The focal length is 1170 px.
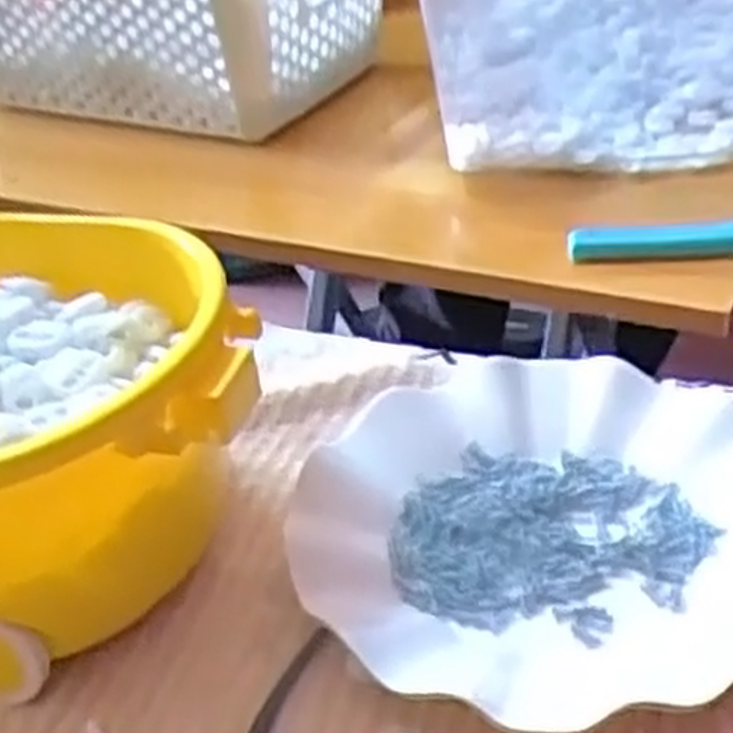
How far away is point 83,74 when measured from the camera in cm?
81.2

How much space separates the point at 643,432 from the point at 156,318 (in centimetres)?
19.7

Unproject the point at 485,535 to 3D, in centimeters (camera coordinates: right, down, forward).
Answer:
(4.4, 6.2, 42.8)

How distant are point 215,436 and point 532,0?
1.829 feet

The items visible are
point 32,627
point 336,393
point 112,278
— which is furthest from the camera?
point 336,393

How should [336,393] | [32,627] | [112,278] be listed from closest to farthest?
[32,627] → [112,278] → [336,393]

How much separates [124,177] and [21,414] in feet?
1.310

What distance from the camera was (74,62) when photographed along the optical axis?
31.77 inches

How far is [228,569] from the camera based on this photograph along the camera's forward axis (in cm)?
42.7

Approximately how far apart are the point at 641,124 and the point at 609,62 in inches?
2.72

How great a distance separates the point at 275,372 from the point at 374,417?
8.6 centimetres

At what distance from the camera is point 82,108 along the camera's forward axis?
0.842 meters

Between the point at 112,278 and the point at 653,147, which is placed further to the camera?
the point at 653,147

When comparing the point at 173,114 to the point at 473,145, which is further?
the point at 173,114

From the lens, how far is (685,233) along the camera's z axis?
1.992ft

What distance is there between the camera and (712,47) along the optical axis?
79.7cm

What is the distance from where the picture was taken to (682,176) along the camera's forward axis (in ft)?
2.279

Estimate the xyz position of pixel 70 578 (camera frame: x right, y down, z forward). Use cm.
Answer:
(-9.5, 6.8, 37.4)

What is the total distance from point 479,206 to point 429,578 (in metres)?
0.324

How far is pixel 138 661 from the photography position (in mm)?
394

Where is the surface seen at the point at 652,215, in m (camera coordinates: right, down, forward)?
(0.167, -0.088, 0.684)

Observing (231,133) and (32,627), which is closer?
(32,627)

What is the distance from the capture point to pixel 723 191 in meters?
0.687
